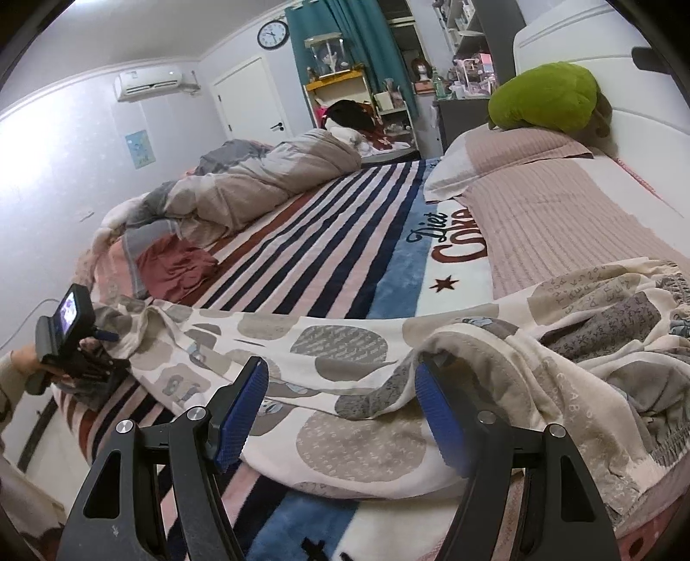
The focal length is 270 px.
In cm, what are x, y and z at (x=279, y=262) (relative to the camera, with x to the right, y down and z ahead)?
(-13.2, -7.0, 57.6)

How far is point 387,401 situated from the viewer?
0.191 metres

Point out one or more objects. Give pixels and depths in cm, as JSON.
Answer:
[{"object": "striped bed", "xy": [345, 225], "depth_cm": 64.5}]

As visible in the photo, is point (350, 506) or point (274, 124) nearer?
point (350, 506)

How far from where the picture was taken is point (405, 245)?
18.73 inches

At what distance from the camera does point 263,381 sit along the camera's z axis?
10.3 centimetres

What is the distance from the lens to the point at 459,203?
0.560m

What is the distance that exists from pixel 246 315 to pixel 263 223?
52.4 centimetres

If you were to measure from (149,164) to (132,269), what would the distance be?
233.3cm

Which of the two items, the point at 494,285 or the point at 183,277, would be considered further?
the point at 183,277

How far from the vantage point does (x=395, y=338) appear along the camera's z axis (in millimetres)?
287

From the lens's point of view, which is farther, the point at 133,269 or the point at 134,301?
the point at 133,269

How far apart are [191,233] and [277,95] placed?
2.756 m

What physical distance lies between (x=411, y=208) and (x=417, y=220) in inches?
3.21

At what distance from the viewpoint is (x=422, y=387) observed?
0.101m

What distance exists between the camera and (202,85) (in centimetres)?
239.1

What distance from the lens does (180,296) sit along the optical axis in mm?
570

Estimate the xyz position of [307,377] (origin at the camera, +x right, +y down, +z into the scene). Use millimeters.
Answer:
(-35, 93, 286)
